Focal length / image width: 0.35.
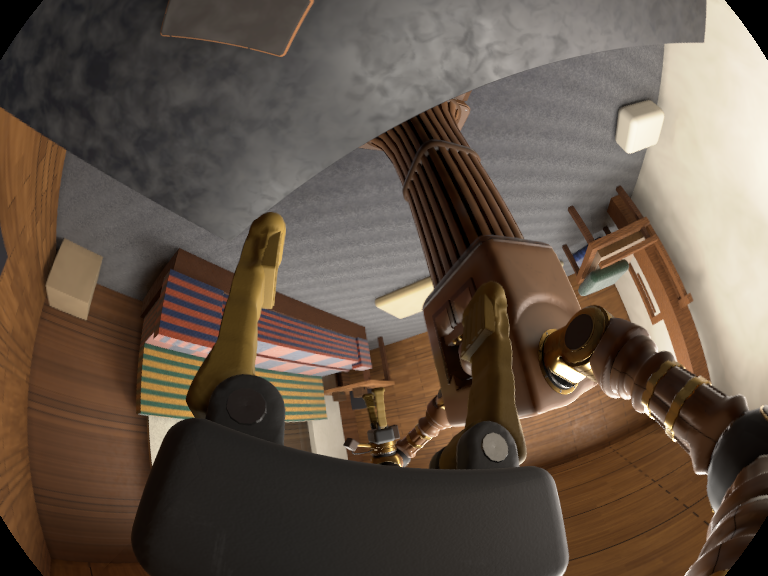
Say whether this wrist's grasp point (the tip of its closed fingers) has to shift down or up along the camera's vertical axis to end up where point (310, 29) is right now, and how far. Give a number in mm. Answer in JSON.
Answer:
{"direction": "up", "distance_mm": 285}

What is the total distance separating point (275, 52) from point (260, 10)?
0.185 feet

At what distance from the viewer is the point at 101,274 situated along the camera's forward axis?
1.561 m

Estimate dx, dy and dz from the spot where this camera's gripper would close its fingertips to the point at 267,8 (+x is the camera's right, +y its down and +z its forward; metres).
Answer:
(-0.116, -0.271, 0.010)

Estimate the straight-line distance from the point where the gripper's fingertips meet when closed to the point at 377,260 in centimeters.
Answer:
225.7

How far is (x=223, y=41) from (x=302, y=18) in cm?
8.8

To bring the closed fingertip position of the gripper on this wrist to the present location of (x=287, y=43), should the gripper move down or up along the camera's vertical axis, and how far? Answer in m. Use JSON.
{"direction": "up", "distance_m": 0.252}

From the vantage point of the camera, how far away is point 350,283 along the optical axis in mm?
2657

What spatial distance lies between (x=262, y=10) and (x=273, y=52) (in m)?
0.055

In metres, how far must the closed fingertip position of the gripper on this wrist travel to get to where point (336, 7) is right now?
0.309

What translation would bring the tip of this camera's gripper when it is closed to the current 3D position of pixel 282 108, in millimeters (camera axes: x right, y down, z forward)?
(-134, -229, 150)

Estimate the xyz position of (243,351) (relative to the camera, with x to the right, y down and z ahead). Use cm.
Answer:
(-3.7, 1.7, 6.3)

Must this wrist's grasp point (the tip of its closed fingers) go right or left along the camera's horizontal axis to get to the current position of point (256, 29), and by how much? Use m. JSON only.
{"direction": "left", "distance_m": 0.132}

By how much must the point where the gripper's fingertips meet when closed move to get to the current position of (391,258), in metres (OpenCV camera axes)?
(0.068, -0.254, 2.256)

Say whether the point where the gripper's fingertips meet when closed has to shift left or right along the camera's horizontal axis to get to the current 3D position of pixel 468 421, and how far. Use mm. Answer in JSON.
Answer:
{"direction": "right", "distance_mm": 31}

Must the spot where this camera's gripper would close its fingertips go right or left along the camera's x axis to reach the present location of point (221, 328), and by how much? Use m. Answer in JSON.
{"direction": "left", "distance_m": 0.045}

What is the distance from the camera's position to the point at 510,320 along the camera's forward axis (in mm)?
416

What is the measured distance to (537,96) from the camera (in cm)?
109.2

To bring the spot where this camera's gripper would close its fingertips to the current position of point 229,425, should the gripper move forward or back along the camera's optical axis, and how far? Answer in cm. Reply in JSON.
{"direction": "back", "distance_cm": 9.1}

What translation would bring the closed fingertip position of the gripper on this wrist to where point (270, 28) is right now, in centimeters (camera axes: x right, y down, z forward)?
(-11.7, -26.0, 3.2)
